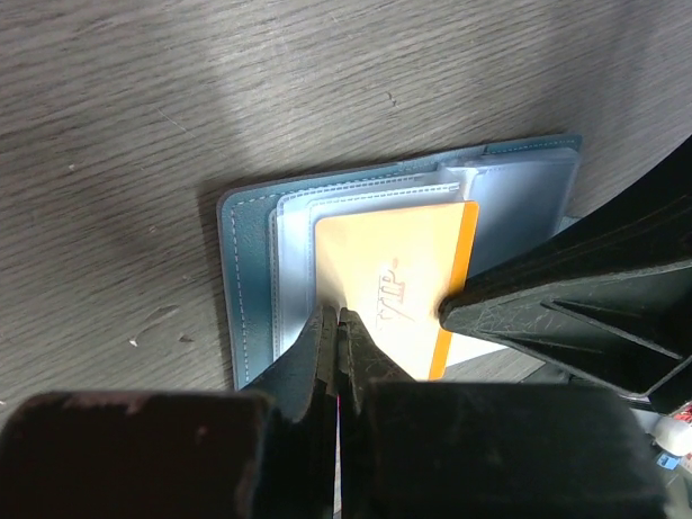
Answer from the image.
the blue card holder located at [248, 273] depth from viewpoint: 13.2 centimeters
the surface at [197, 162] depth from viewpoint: 11.2 centimeters
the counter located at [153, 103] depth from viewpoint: 10.0 centimeters
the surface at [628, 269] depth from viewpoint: 13.5 centimeters
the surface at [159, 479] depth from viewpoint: 2.9 centimeters
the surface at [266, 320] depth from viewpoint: 14.5 centimeters
